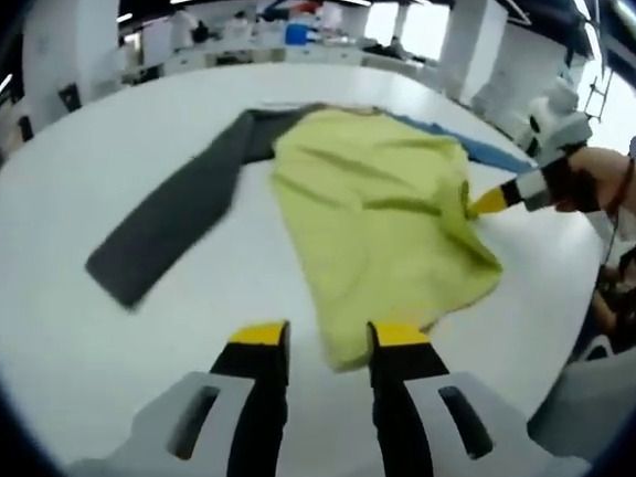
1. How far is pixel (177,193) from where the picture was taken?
202 mm
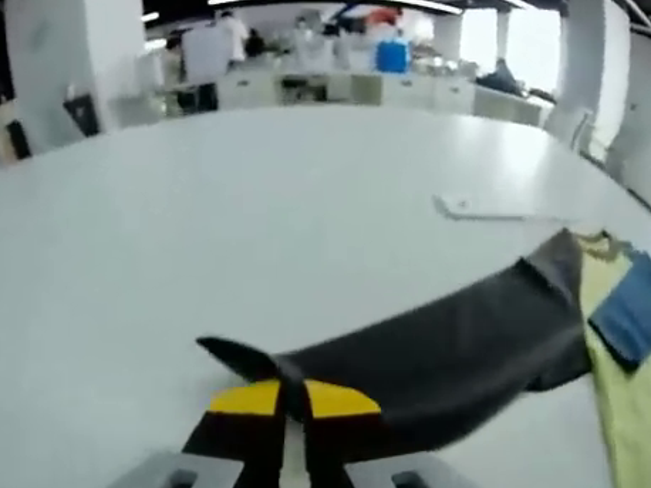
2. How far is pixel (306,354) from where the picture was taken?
194 mm
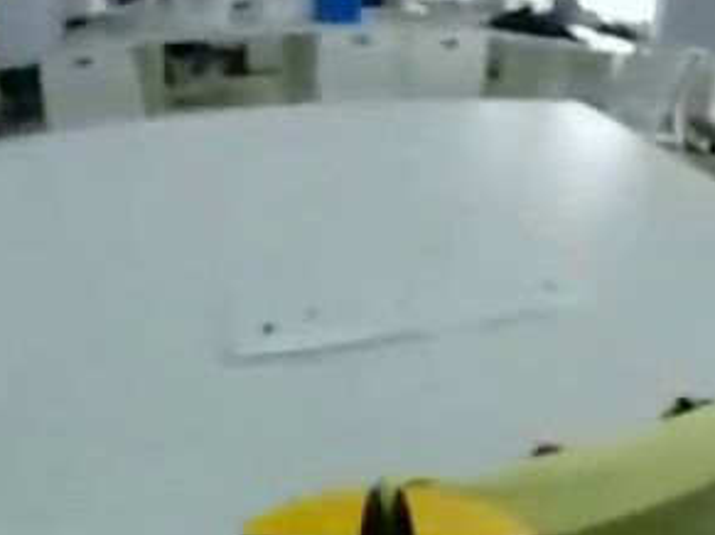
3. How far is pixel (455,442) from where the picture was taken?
277 mm
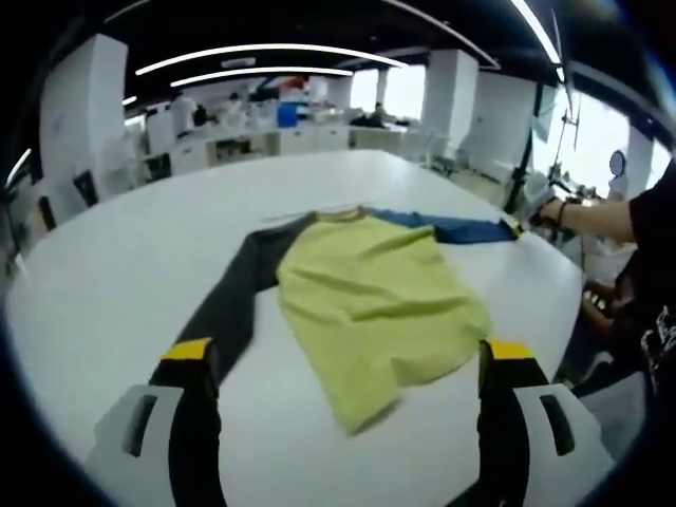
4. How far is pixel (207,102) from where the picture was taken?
4233 mm
